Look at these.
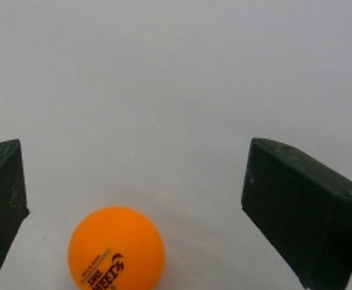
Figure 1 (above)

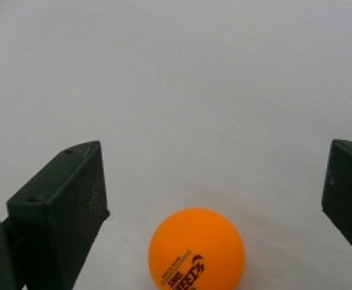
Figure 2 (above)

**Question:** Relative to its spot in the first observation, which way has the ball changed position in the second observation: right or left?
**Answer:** right

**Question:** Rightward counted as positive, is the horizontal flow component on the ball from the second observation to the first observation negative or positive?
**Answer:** negative

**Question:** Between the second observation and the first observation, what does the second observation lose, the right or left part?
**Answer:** right

